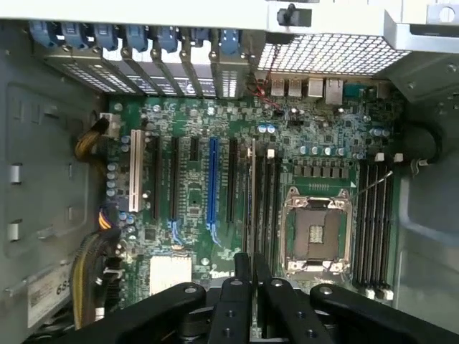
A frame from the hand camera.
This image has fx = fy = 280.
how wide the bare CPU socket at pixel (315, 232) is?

7.8 cm

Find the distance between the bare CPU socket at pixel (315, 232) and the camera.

31.0 cm

